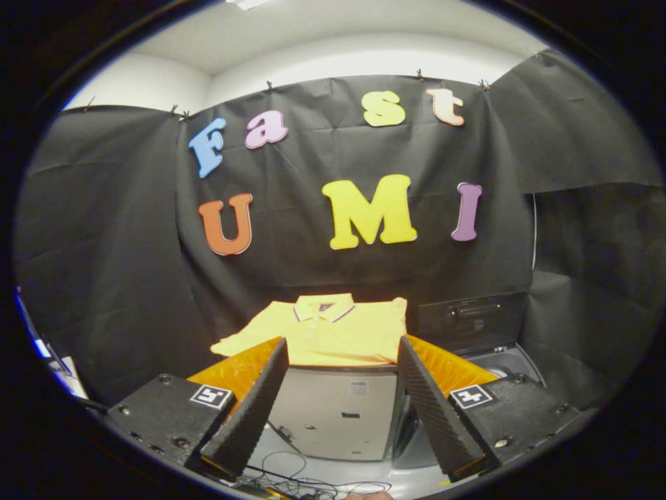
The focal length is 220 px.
Operator: Okay, the grey box-like stand at pixel (340, 413) versus the washing machine at pixel (507, 364): which one's closer to the camera?
Robot: The nearer one is the grey box-like stand.
Operator: The point at (316, 144) is how far from the camera, in centimetres?
Robot: About 82.0 centimeters from the camera.
Operator: What depth does the camera see the yellow polo shirt at pixel (329, 332) at, in centimetres?
Robot: That's 43.3 centimeters.
Operator: Where along the depth axis is the point at (479, 121), counting from the camera, in centimetres?
Robot: It's 68.2 centimeters away.
